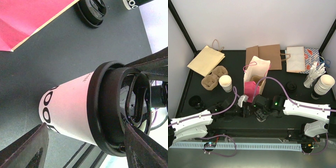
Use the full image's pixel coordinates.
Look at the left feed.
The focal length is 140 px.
The takeout coffee seen at 71,108 lies to the gripper's left.
The axial distance from the jaws to the takeout coffee seen at 71,108 is 0.03 m.
